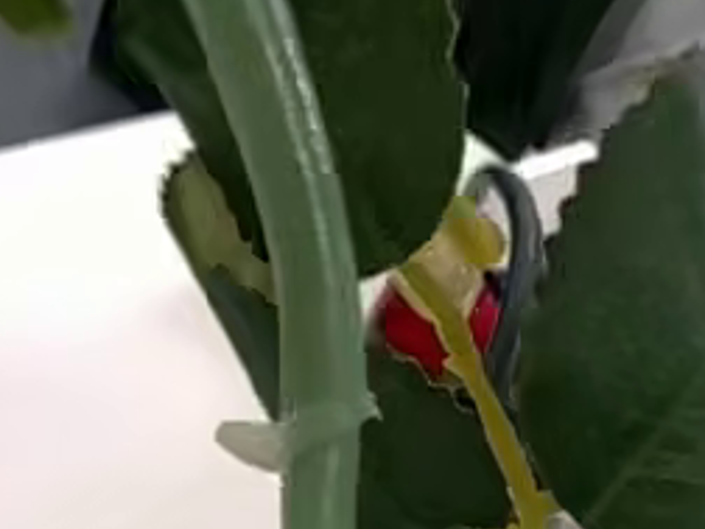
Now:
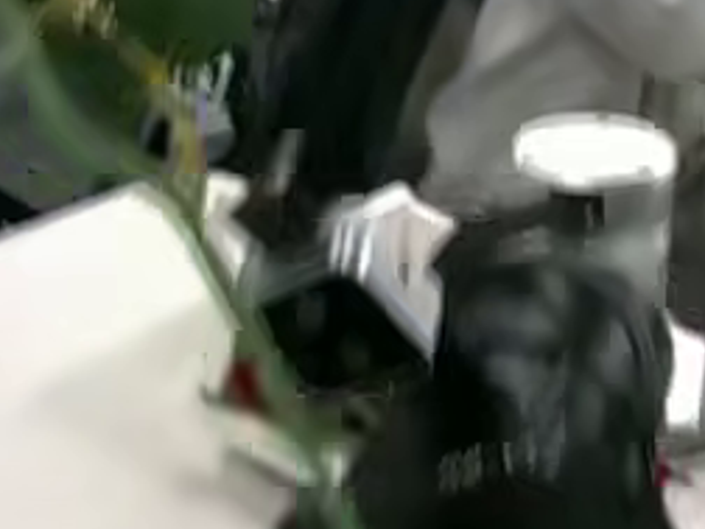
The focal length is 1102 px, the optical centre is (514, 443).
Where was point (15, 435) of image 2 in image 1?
[142, 335]
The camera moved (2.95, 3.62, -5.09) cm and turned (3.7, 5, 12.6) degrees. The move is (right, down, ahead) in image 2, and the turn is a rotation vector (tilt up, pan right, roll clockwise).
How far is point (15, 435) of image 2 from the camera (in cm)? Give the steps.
Same point in image 1: (142, 335)
Lens distortion: small
Without the rotation = (142, 335) rotated by (-3.7, -5, -12.6) degrees = (25, 501)
Shift in y = 501 - 435 = 66 px
Pixels from centre = 501 - 443 = 58 px
Depth = (focal length * move down - pixels from centre * move ahead) / shift = (1102 * 3.62 - 58 * (-5.09)) / 66 = (3989.24 - (-295.22)) / 66 = 4284.46 / 66 = 64.9 cm
